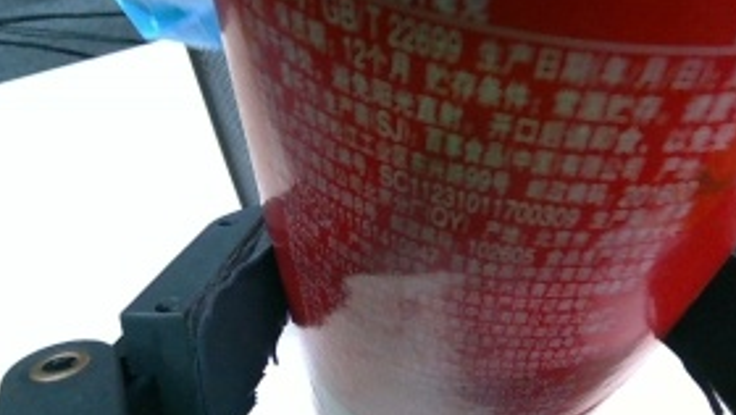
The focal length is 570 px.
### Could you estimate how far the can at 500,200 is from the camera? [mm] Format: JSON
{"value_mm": 49}

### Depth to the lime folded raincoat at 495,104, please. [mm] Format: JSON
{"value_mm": null}

